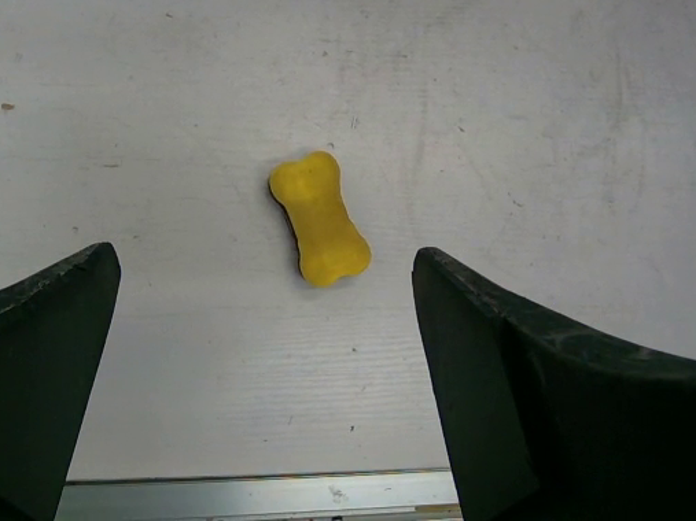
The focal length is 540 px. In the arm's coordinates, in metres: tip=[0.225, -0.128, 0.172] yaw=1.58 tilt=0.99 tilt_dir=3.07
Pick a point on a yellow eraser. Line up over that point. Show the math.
Yellow eraser: pixel (306, 185)
Going straight down, the gripper lands at: (239, 255)
Error right in the picture ≈ 0.035 m
Error up in the picture ≈ 0.039 m
Picture right, in the arm's axes = (cos(yaw), sin(yaw)) = (cos(1.58), sin(1.58)) = (-0.009, 1.000)
Picture up, in the arm's axes = (-sin(yaw), cos(yaw)) = (-1.000, -0.009)
Move = error right × picture right + error up × picture up = 0.035 × (-0.009, 1.000) + 0.039 × (-1.000, -0.009) = (-0.039, 0.035) m
Goal = tip + move = (0.225, -0.128) + (-0.039, 0.035) = (0.186, -0.093) m
Length of the move = √((-0.039)² + 0.035²) = 0.052 m
Already lined up (within 0.02 m)? 0.052 ≥ 0.02, so no
